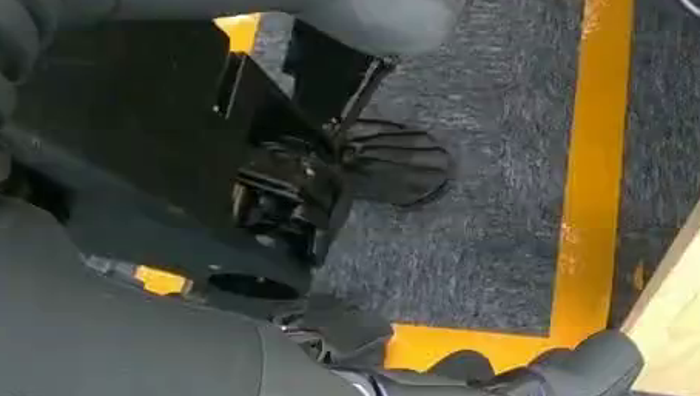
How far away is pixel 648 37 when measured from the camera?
844 millimetres

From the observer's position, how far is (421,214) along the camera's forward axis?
812 millimetres

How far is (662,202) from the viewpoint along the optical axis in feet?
2.498

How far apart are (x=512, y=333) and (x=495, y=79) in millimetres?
335

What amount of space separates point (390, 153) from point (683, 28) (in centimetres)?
43.5

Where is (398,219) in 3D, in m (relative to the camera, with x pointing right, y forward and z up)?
(0.062, 0.816, -0.026)

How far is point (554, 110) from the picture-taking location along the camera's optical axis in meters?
0.832

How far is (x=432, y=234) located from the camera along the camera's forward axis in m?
0.802

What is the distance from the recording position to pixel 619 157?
79.1 cm

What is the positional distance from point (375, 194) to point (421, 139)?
3.60 inches

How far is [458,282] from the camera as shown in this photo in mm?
775

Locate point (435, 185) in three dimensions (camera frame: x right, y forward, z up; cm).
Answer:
(10.6, 81.0, 1.5)

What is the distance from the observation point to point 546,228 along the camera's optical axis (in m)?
0.777

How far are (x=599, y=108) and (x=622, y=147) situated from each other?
0.199ft

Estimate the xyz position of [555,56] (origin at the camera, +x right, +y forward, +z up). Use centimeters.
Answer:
(27.6, 86.0, 19.1)

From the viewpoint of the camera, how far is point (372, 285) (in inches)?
31.24
